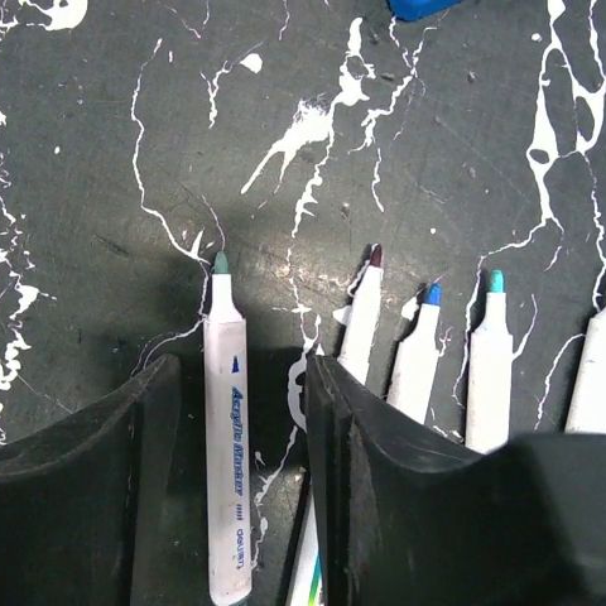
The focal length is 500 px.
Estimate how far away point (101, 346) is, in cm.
15.0
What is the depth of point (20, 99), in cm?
14.2
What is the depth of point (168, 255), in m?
0.15
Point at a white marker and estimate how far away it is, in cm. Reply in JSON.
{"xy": [227, 546], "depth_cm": 15.0}
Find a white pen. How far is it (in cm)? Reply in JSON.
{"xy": [486, 415], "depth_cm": 15.8}
